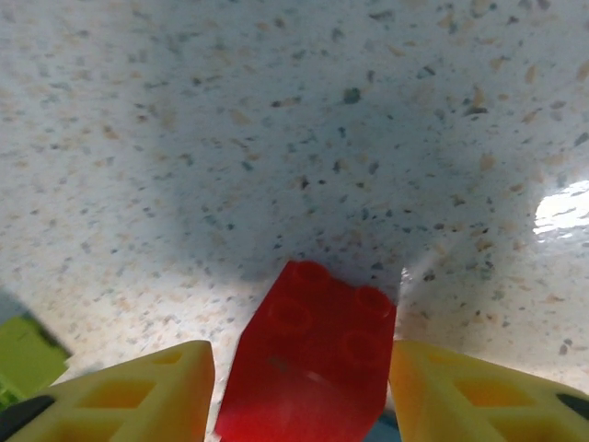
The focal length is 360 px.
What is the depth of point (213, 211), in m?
0.10
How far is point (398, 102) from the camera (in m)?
0.07
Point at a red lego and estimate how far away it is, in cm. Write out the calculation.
Location: (307, 381)
Endpoints: (238, 343), (387, 385)
Size in the image = √((387 - 238)² + (385 - 343)²) = 155 px
Real size ≈ 3.4 cm
Distance = focal length × real size / size in the image = 360 × 3.4 / 155 = 7.9 cm
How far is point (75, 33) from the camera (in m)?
0.09
